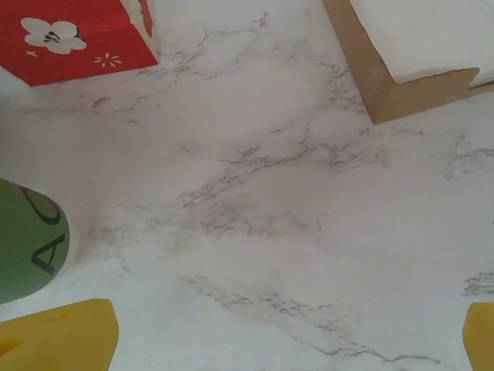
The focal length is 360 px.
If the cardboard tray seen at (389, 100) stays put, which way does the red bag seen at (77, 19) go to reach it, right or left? Right
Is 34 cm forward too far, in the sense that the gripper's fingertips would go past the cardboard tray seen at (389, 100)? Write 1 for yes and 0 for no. 1
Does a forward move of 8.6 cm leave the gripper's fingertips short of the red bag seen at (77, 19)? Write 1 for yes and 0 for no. 1
